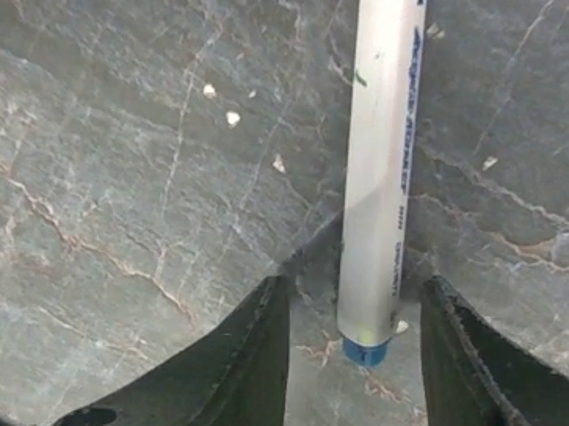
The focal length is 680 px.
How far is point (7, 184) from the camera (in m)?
0.143
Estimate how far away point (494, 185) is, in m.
0.148
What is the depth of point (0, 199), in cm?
14.4
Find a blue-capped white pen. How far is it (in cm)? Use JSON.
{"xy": [386, 116], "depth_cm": 13.3}
